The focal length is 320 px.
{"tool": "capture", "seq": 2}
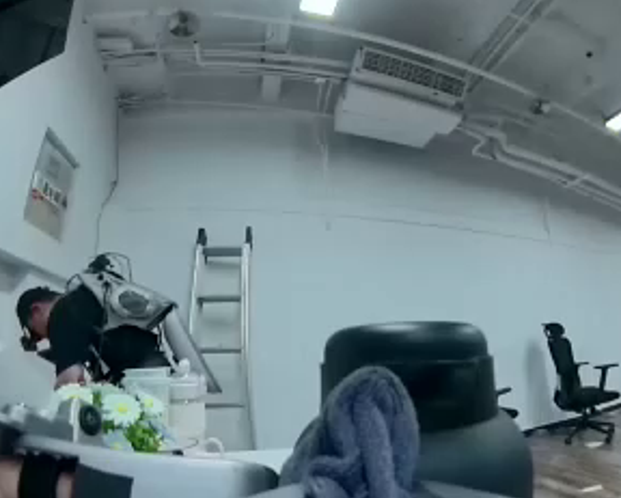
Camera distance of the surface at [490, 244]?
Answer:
Around 3.05 metres.
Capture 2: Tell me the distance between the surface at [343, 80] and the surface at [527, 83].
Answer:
Roughly 1.93 metres in a straight line.
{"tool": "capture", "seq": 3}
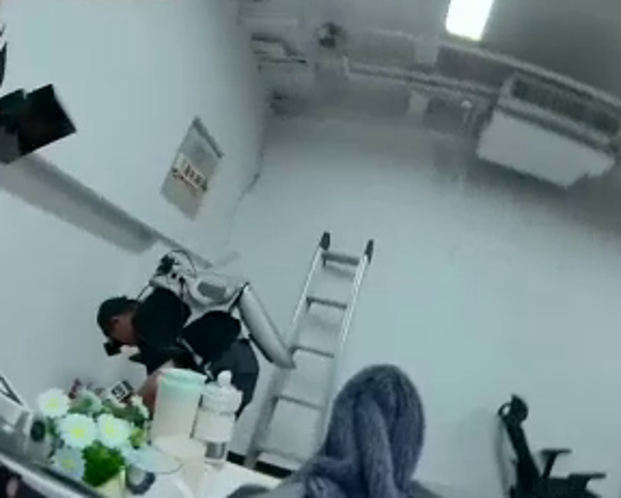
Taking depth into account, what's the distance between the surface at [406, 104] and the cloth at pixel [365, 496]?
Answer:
3.07 metres or so.
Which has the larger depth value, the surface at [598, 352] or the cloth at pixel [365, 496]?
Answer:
My answer is the surface at [598, 352].
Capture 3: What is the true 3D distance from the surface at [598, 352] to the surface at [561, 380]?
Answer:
roughly 0.44 metres
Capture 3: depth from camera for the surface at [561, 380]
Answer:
About 1.94 metres from the camera.
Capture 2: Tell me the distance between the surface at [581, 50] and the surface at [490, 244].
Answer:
It comes to 2.13 metres.
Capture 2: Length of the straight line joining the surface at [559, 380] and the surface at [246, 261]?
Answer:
approx 3.10 metres
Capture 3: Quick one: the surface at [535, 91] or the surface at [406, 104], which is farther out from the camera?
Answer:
The surface at [406, 104] is deeper.
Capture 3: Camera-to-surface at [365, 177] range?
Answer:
2.84 metres from the camera.
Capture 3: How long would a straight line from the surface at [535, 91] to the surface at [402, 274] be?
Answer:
Approximately 1.67 metres.
